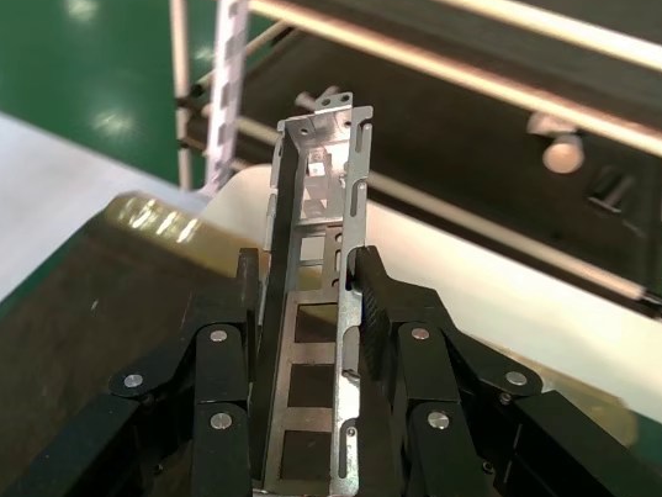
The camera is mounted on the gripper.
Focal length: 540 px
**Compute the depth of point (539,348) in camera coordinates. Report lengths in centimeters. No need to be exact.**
48 cm

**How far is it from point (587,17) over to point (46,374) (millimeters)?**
1006 mm

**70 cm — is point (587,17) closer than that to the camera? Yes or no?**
No

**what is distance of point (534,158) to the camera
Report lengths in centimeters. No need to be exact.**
132 cm

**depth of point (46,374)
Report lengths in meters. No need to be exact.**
0.35 m

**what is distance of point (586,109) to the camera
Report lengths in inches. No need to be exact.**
33 in

